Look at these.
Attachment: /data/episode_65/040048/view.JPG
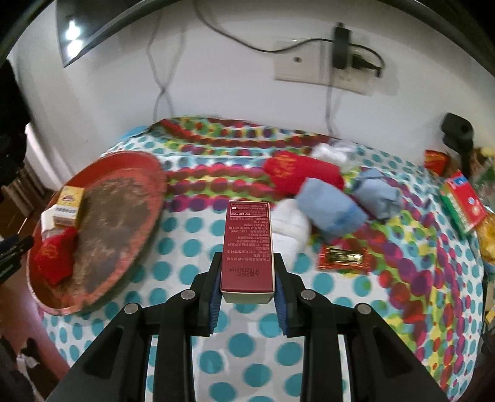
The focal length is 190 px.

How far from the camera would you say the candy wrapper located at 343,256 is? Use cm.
I'd say 17.2 cm.
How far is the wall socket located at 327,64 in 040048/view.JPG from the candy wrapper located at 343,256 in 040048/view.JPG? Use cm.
I get 30.2 cm.
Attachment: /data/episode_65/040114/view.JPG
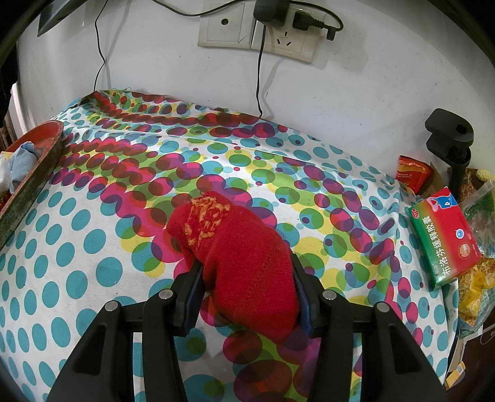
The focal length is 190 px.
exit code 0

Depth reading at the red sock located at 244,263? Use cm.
Looks like 8.7 cm.
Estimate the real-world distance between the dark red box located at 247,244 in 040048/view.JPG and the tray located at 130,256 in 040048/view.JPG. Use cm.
Around 13.6 cm, point to point.
